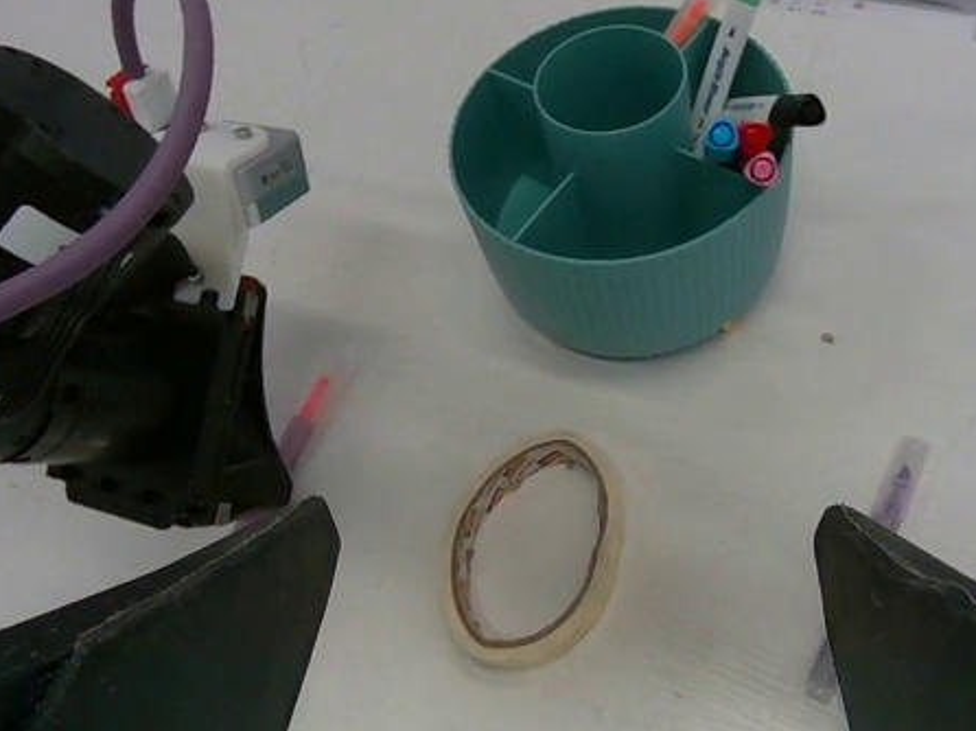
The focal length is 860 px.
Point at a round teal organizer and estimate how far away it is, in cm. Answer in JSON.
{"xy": [655, 270], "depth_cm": 33.7}
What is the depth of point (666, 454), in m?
0.40
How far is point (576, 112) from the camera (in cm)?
37.6
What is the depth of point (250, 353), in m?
0.34
